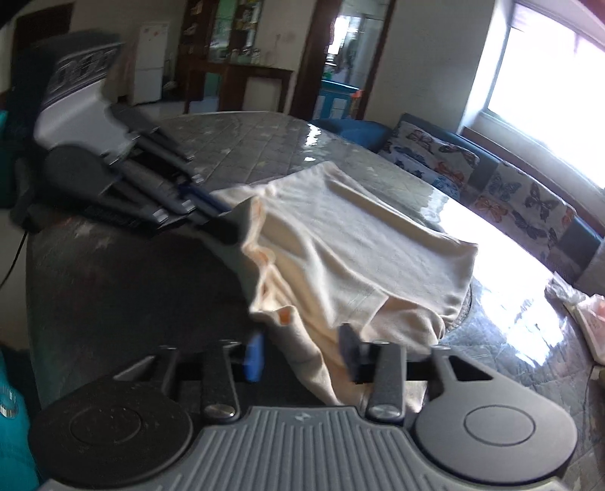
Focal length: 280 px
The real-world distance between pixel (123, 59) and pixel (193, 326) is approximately 507 cm.
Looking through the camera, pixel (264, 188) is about 34 cm away.
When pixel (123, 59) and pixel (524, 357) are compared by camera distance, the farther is pixel (123, 59).
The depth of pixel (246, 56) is 245 cm.
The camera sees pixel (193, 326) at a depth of 18 cm.
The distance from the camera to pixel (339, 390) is 15 cm.
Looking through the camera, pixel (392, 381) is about 7 cm away.
